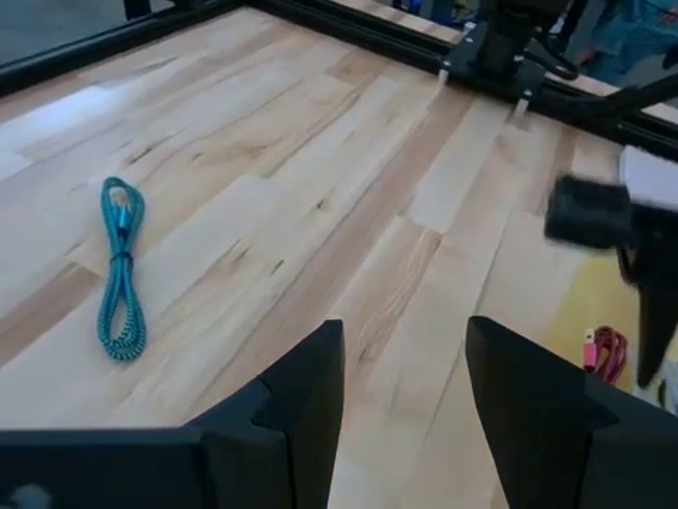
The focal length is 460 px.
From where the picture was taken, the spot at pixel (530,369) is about 0.075 m away.
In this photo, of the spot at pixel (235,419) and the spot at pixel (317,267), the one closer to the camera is the spot at pixel (235,419).
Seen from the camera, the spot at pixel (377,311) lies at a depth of 0.314 m.
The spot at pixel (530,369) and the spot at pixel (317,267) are 0.264 m apart.
